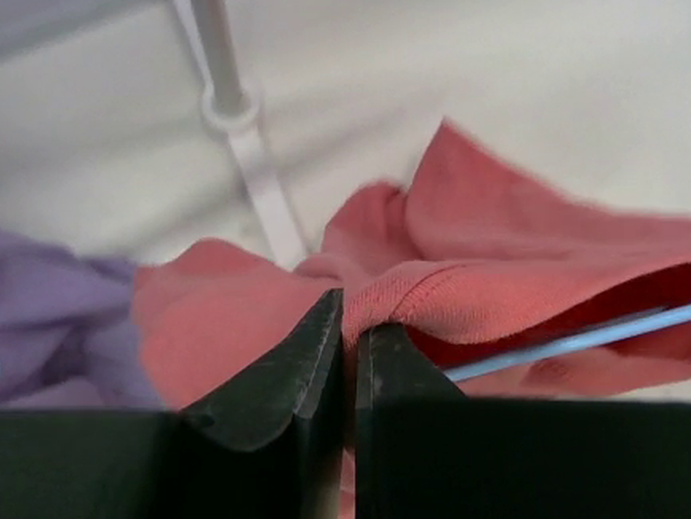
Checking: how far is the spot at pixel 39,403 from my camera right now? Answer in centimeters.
39.4 centimeters
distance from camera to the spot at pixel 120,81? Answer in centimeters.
60.3 centimeters
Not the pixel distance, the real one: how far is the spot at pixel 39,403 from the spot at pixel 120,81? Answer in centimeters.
33.5 centimeters
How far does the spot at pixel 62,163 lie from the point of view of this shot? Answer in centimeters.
57.6 centimeters
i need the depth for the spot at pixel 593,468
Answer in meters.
0.033 meters
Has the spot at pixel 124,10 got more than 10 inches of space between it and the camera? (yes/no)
Yes
